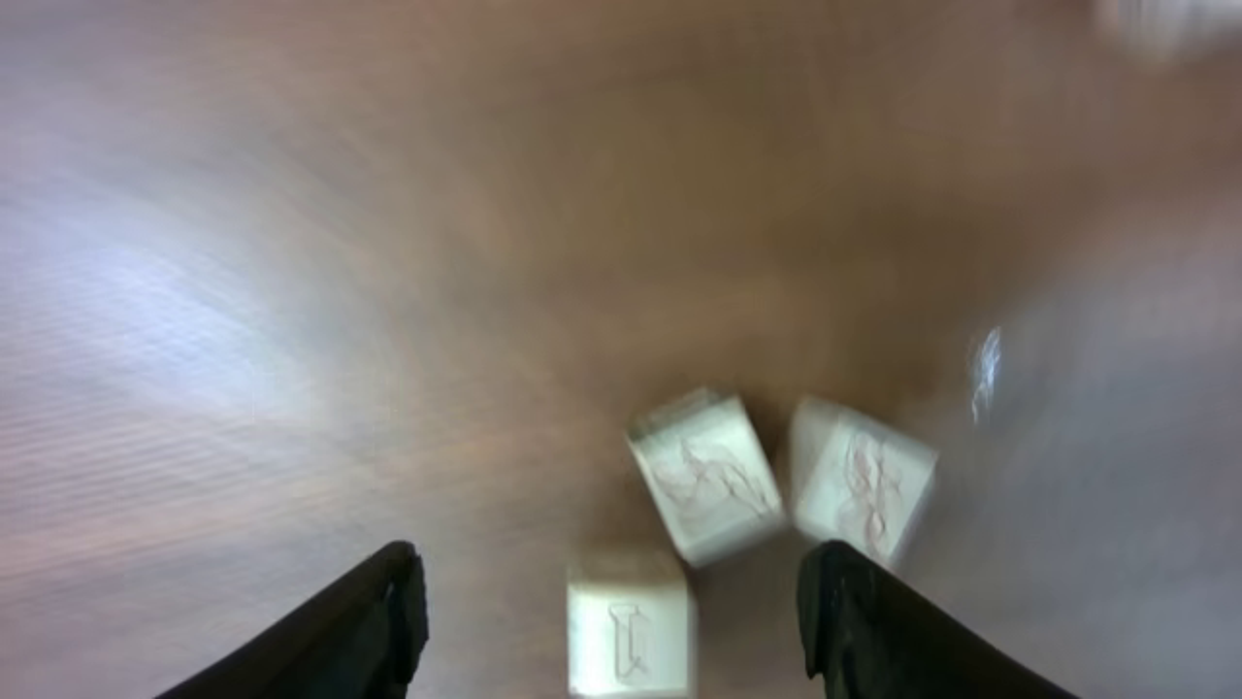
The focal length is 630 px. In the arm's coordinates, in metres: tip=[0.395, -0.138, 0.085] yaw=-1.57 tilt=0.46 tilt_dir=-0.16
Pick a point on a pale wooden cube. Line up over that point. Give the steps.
Pale wooden cube: at (695, 447)
Going straight down, the gripper lands at: (594, 462)
Error right in the picture ≈ 0.025 m
Error up in the picture ≈ 0.009 m
Picture right, in the arm's axes = (cos(yaw), sin(yaw)) = (cos(-1.57), sin(-1.57)) = (0.001, -1.000)
Picture up, in the arm's axes = (-sin(yaw), cos(yaw)) = (1.000, 0.001)
Move = error right × picture right + error up × picture up = 0.025 × (0.001, -1.000) + 0.009 × (1.000, 0.001) = (0.009, -0.025) m
Goal = tip + move = (0.395, -0.138) + (0.009, -0.025) = (0.404, -0.163) m
Distance to move = √(0.009² + (-0.025)²) = 0.027 m
Lined up before moving (within 0.02 m)? 0.027 ≥ 0.02, so no
